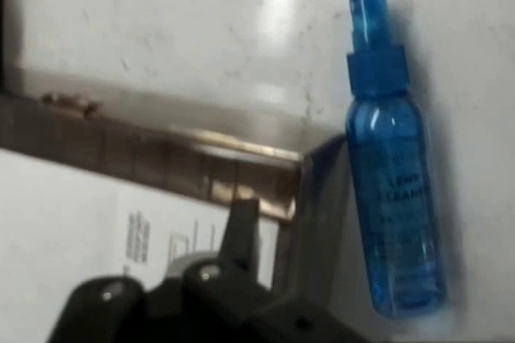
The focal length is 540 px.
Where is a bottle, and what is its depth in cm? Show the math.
Pixel: (384, 117)
Endpoints: (349, 158), (425, 148)
Span in the image = sqrt((425 - 349)**2 + (158 - 148)**2) = 77 px
Real span ~ 3.0 cm
Depth = focal length * real span / span in the image = 540 * 3.0 / 77 = 21.0 cm
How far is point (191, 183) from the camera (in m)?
0.18
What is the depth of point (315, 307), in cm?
9.6
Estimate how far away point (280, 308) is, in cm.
9.5
